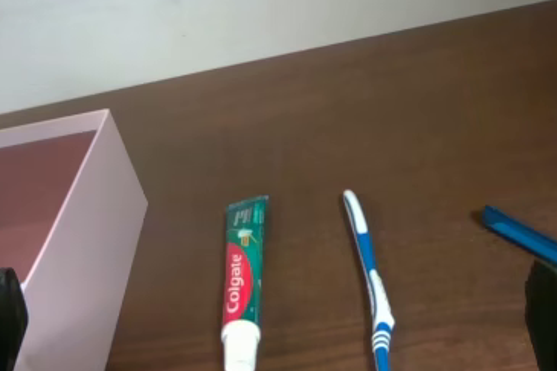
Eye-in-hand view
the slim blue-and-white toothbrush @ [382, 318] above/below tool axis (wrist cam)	Down by 13.6 centimeters.
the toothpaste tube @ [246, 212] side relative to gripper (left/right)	Left.
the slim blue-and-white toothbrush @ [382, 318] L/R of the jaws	Right.
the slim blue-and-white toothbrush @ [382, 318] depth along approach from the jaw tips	12.1 centimeters.
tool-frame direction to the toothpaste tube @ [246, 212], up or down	Down.
